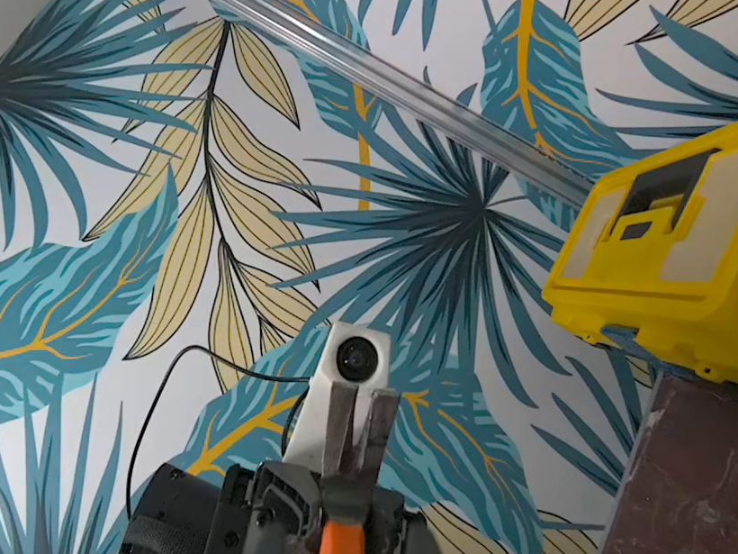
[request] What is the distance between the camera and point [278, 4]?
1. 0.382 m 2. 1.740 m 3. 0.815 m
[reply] 3.
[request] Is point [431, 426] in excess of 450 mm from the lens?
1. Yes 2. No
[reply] 1.
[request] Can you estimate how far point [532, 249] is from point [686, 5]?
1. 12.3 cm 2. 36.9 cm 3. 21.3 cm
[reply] 2.
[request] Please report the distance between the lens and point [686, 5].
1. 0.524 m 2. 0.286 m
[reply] 1.
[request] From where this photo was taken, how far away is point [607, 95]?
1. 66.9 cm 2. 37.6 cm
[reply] 1.
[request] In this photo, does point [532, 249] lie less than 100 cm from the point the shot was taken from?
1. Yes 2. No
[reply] 1.
